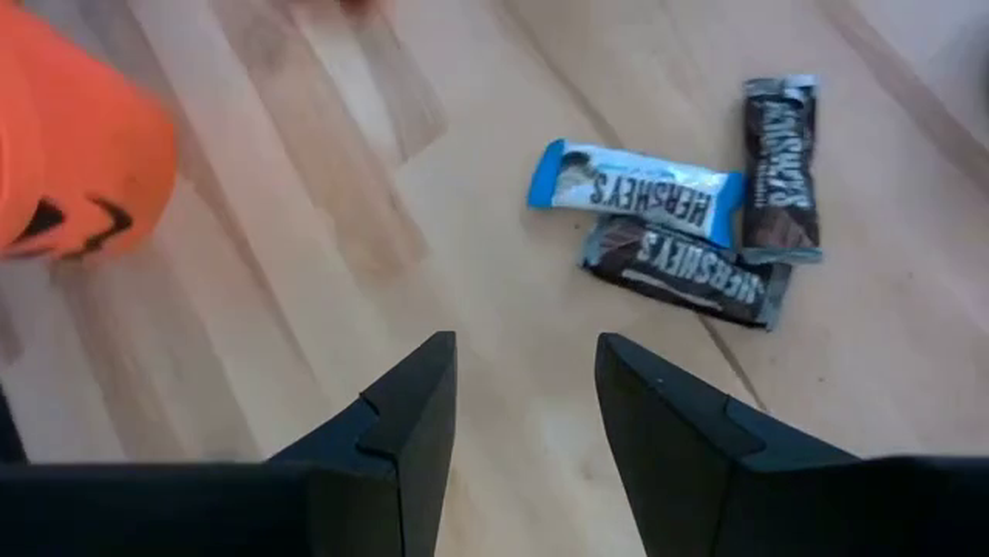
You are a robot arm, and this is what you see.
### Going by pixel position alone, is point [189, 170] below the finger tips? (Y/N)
N.

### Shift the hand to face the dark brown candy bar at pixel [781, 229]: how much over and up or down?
Just 10.6 centimetres right and 0.2 centimetres up.

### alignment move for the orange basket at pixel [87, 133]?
20.1 centimetres left and 3.6 centimetres up to line up with the orange basket at pixel [87, 133].

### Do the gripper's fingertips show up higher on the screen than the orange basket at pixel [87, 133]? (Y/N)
N.

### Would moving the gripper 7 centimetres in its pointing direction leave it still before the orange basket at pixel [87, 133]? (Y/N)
Y

